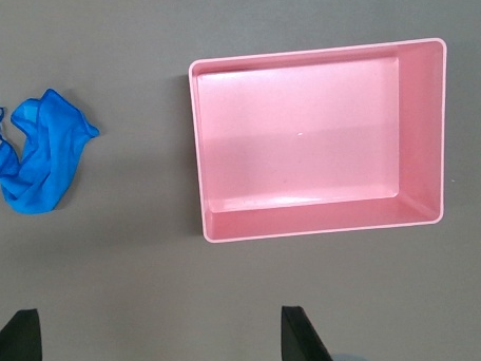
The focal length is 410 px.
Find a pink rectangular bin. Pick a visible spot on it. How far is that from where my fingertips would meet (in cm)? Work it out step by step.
Where the fingertips would meet: pixel (161, 315), depth ≈ 16.4 cm
Pink rectangular bin: pixel (212, 154), depth ≈ 63.1 cm
Ahead = object depth - fingertip depth = 63.1 - 16.4 = 46.7 cm
Right of the fingertips ≈ 4.8 cm
Down from the fingertips ≈ -7.8 cm
Straight-line distance = √(ahead² + right² + down²) = √(46.7² + 4.8² + (-7.8)²) = 47.6 cm
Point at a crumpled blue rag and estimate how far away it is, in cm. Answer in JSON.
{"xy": [40, 152], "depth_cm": 62.1}
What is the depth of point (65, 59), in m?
0.606
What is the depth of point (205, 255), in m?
0.661
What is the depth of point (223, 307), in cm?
67.9
